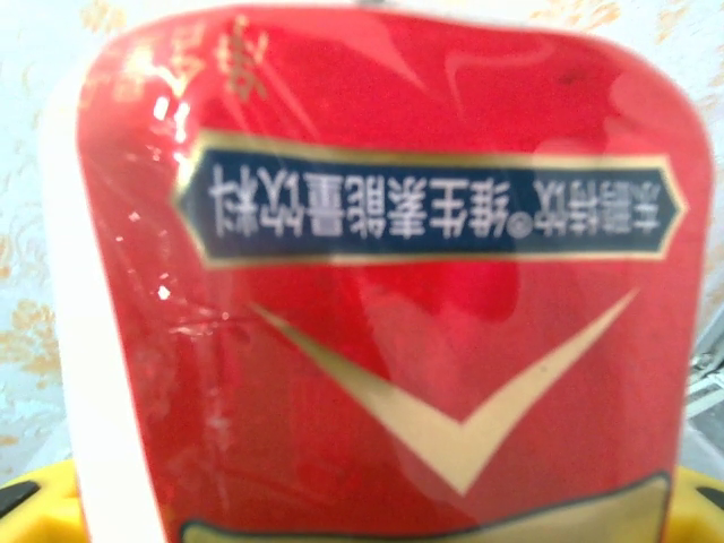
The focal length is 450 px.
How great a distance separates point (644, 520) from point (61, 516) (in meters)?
0.076

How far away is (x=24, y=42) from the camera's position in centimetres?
14.9

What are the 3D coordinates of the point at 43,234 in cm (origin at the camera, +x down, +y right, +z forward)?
(-1.6, -13.4, 18.9)

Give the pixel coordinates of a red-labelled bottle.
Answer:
(385, 339)

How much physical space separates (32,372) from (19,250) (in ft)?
0.237

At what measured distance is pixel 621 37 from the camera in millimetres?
241

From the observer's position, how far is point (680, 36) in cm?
25.8

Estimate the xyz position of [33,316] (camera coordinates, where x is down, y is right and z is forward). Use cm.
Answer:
(2.1, -15.3, 20.9)

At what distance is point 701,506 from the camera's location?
0.059 m

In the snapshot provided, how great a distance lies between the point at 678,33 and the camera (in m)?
0.255

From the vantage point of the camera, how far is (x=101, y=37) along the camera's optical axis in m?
0.157

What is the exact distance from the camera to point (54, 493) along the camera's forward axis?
0.201 ft

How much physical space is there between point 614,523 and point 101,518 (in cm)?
6.9

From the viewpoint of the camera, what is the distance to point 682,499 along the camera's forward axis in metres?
0.060
